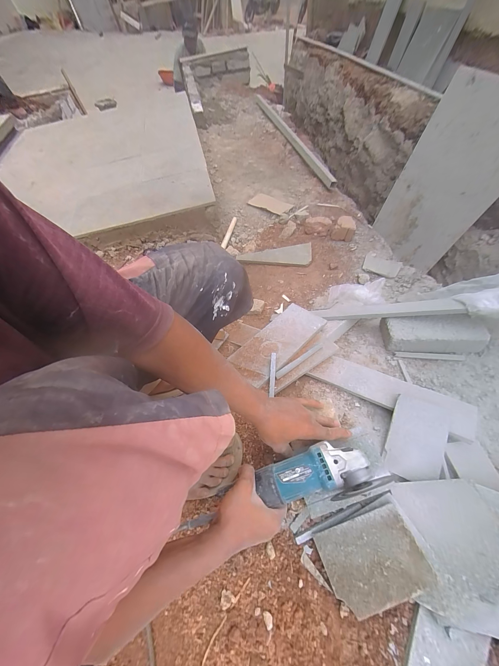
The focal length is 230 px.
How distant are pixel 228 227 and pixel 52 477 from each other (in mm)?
1112

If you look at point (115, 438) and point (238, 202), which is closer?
point (115, 438)

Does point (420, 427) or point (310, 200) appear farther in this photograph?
point (310, 200)

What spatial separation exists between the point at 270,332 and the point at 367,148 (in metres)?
1.89

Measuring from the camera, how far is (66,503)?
9.5cm

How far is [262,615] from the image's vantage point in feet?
1.20

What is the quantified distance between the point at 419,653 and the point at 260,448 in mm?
351

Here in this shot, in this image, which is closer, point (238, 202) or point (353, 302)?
point (353, 302)

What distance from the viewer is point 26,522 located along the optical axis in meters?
0.09

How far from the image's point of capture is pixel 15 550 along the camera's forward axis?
0.280 ft

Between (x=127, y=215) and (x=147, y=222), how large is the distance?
10.0 cm

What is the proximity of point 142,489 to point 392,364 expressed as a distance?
62.8 cm

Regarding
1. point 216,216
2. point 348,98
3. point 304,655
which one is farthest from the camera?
point 348,98

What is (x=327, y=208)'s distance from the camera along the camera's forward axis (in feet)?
3.63

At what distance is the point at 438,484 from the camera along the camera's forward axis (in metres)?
0.41

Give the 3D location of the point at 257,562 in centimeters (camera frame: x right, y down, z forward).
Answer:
(1.4, 40.0, 40.4)

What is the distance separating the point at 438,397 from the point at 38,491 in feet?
2.03

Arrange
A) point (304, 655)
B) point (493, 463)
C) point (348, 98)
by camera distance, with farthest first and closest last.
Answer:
point (348, 98) > point (493, 463) > point (304, 655)

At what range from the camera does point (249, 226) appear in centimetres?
107.6

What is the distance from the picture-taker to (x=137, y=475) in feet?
0.37

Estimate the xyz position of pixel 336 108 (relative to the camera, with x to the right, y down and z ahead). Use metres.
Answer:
(0.779, -2.010, 2.082)

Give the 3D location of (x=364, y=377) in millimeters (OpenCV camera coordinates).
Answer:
(271, 105, 549)

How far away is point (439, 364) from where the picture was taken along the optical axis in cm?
57.9
